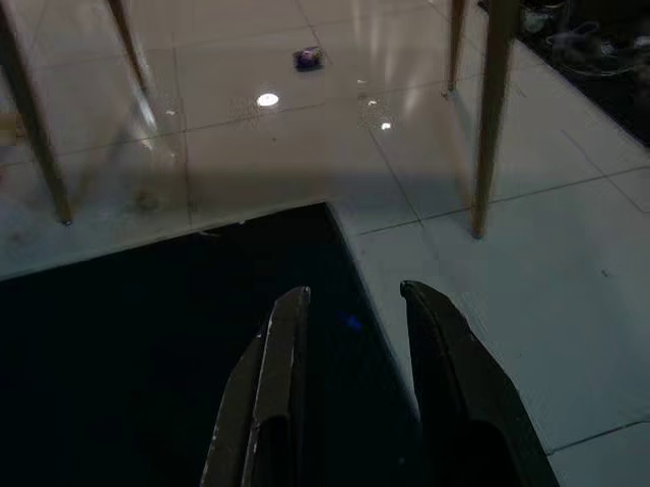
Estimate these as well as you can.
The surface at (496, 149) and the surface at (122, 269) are 32.4 inches apart.
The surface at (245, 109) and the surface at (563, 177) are 35.7 inches apart.
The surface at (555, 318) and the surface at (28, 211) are 49.2 inches apart.
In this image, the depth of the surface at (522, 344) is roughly 31.3 inches.
